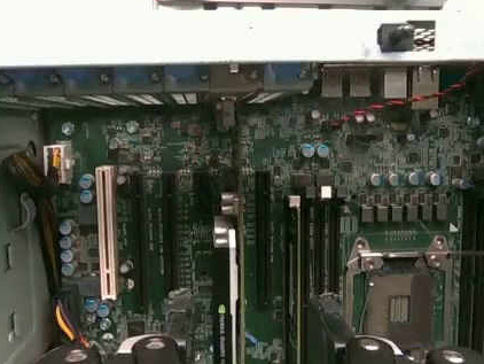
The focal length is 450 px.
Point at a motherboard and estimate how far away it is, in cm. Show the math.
Position in the image: (182, 244)
Opposite edges: (63, 282), (464, 225)
Apparent size = √((464 − 63)² + (282 − 225)²) = 405 px
Physical size ≈ 27.7 cm
Depth = focal length × physical size ÷ apparent size = 450 × 27.7 ÷ 405 = 30.8 cm
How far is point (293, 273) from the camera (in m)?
0.300
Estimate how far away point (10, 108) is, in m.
0.245
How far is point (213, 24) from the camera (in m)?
0.145
